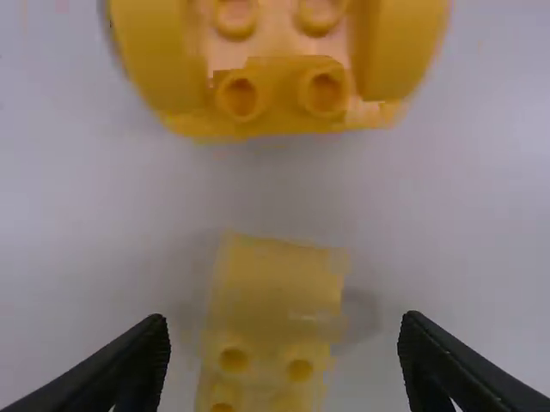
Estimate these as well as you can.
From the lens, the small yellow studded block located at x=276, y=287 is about 3.6 in away.
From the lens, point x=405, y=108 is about 3.5 in away.
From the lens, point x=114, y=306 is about 4.1 in away.
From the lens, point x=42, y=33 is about 3.2 in away.
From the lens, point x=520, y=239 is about 4.0 in away.
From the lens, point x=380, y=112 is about 2.7 in away.
